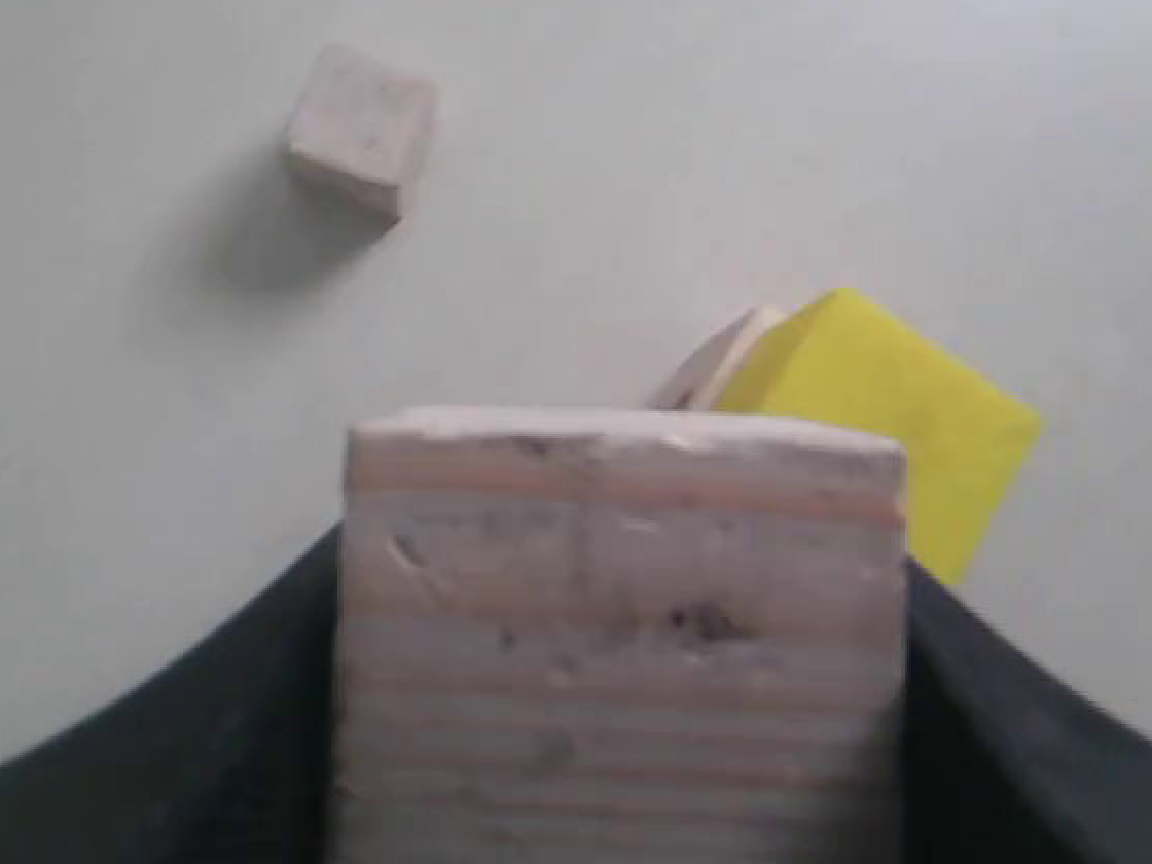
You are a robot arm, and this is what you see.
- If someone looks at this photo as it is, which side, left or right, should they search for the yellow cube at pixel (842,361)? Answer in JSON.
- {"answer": "right"}
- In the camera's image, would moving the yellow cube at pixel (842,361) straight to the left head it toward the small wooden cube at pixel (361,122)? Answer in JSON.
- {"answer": "yes"}
